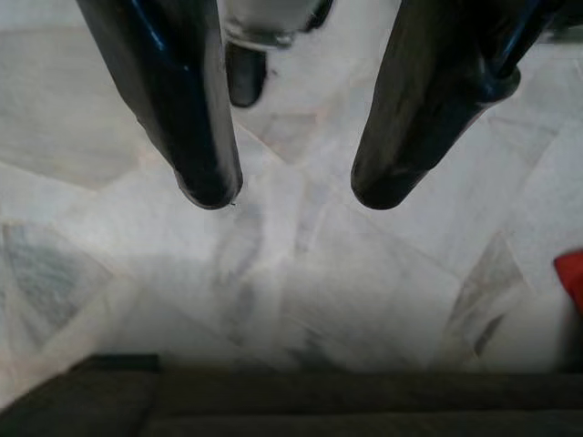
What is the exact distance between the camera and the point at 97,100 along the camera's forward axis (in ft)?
1.880

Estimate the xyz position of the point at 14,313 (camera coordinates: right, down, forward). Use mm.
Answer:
(-465, 160, 595)

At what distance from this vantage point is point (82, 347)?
24.33 inches

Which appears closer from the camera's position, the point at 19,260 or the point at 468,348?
the point at 19,260

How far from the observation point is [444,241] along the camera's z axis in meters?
0.707

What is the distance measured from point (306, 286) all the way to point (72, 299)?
0.405 metres

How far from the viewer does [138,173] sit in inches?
23.52

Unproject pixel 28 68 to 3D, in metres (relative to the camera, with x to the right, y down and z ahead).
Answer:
(-0.411, -0.232, 0.553)

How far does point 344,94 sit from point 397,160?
23.46 inches

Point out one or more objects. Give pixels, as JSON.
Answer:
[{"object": "red pillow", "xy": [572, 277]}]

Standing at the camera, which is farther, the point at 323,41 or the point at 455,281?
the point at 455,281

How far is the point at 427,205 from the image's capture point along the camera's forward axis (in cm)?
69.0

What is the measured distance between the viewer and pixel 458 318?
0.743 metres

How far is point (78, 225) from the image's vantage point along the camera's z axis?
593mm

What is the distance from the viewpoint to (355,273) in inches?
26.99

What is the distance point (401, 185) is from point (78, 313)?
67.8 centimetres

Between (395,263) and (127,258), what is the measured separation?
0.490 metres

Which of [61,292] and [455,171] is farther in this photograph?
[455,171]
